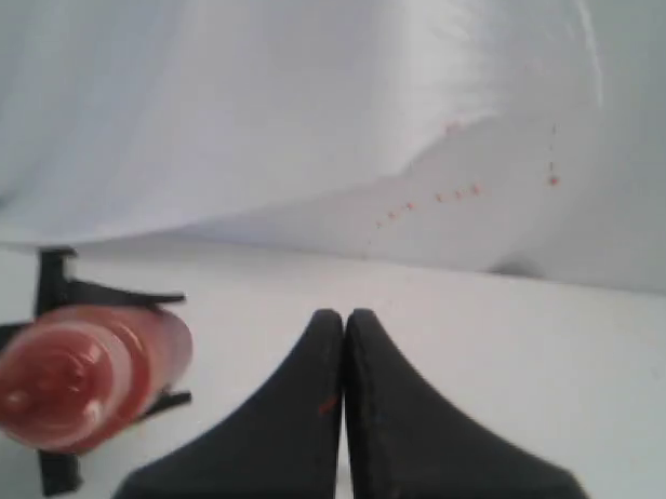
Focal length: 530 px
point <262, 279> depth (cm): 71.1
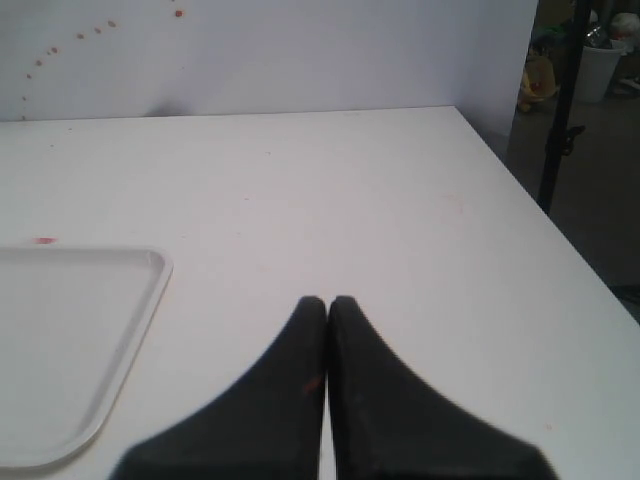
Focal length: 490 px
point <97, 70> depth (cm): 65.3
